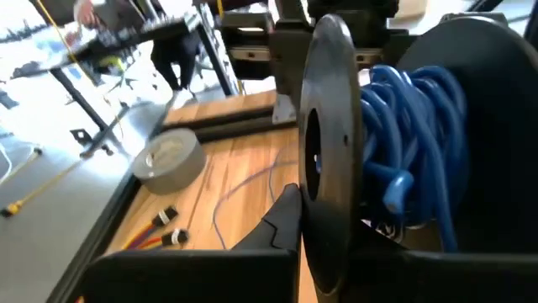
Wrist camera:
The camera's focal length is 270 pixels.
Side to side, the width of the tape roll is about 13.0 cm.
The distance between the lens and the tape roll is 50.5 cm.
